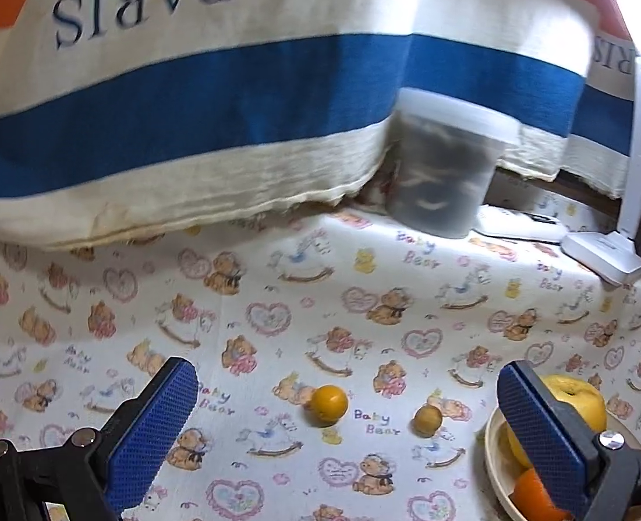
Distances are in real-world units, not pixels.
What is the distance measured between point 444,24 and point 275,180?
218 millimetres

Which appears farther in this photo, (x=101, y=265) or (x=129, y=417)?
(x=101, y=265)

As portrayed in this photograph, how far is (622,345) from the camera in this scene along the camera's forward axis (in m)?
0.306

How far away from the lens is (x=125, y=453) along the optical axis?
65mm

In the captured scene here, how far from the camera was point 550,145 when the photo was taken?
26.6cm

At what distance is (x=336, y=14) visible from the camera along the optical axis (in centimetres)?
17.9

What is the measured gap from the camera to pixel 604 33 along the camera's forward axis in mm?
252

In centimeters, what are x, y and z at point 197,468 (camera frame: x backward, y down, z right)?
(-20.0, 13.8, -8.4)

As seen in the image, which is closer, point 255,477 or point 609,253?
point 255,477

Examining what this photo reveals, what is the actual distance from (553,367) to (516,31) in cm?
33.9

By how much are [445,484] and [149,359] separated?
0.851 ft

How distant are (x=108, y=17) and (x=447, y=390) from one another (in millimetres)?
403

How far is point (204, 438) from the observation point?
0.737ft

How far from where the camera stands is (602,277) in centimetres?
27.0

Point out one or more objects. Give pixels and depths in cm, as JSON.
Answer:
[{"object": "brown fruit", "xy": [428, 419], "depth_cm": 25.8}]

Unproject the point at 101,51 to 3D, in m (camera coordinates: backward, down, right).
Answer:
(-0.167, -0.131, -0.142)

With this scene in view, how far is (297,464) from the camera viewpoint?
22.2 centimetres

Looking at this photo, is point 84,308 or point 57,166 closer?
point 57,166
